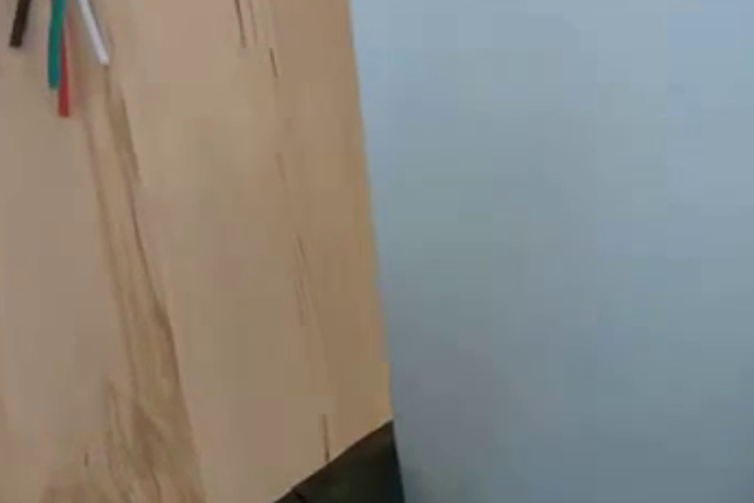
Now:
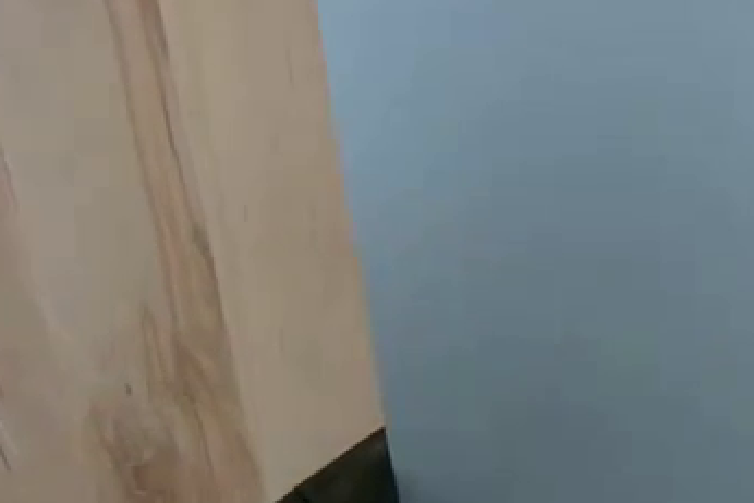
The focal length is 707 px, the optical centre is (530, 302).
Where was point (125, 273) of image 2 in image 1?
[90, 355]
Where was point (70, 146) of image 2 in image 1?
[45, 251]
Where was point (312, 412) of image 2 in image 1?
[259, 457]
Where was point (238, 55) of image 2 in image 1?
[197, 173]
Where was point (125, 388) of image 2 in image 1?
[84, 460]
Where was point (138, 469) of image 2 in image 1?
out of view
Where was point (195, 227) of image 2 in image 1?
[156, 310]
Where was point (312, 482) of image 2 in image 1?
on the gripper
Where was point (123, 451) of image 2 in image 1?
out of view
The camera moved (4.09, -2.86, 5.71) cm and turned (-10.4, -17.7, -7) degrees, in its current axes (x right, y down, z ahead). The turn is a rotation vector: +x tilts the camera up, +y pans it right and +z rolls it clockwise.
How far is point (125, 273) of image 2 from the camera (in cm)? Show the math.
In image 1: (90, 355)
Lens distortion: small
Without the rotation = (90, 355) rotated by (10.4, 17.7, 7) degrees = (353, 192)
Disparity in x = 353 - 125 = 228 px
Pixels from centre = 353 - 530 = -177 px
Depth = (focal length * move right - pixels from centre * move ahead) / disparity = (707 * 4.09 - (-177) * 5.71) / 228 = (2891.63 - (-1010.67)) / 228 = 3902.3 / 228 = 17.1 cm
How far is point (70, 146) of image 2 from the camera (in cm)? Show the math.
In image 1: (45, 251)
Lens distortion: small
Without the rotation = (45, 251) rotated by (10.4, 17.7, 7) degrees = (322, 94)
Disparity in x = 322 - 70 = 252 px
Pixels from centre = 322 - 530 = -208 px
Depth = (focal length * move right - pixels from centre * move ahead) / disparity = (707 * 4.09 - (-208) * 5.71) / 252 = (2891.63 - (-1187.68)) / 252 = 4079.31 / 252 = 16.2 cm
